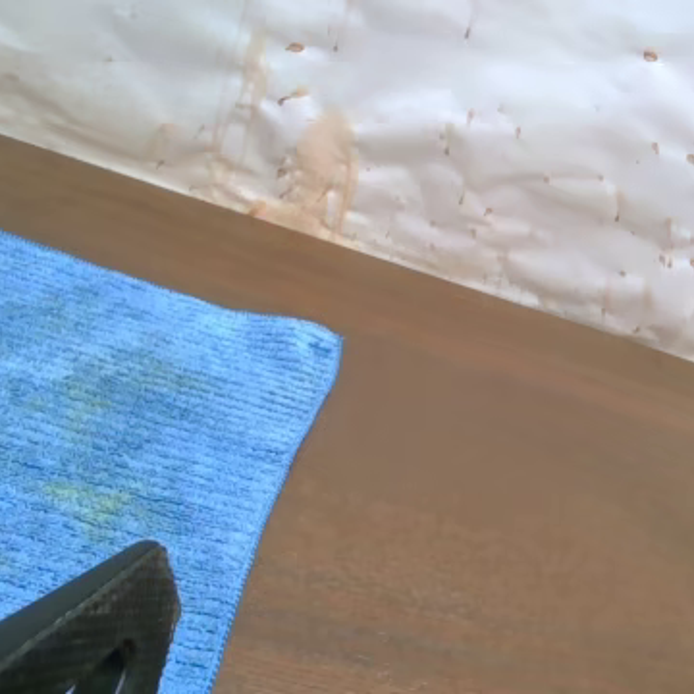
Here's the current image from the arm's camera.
The blue woven cloth near (76, 411) is at a depth of 32.1 cm.
The side-to-side move that centers the gripper on the blue woven cloth near (76, 411) is 19.9 cm to the left.
